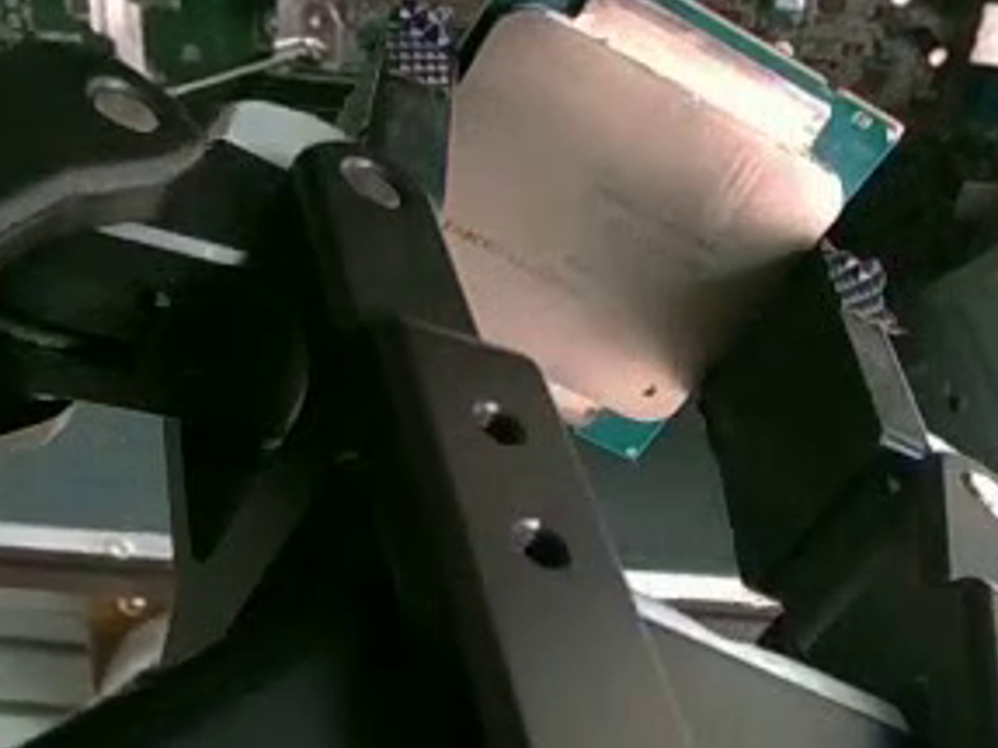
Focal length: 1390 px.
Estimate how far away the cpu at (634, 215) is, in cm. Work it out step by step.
Real span ~ 3.7 cm
Edges: (454, 107), (758, 289)
Span in the image = sqrt((758 - 454)**2 + (289 - 107)**2) = 354 px
Depth = focal length * real span / span in the image = 1390 * 3.7 / 354 = 14.5 cm
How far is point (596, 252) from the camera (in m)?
0.145
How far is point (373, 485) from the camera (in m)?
0.084
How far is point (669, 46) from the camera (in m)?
0.137
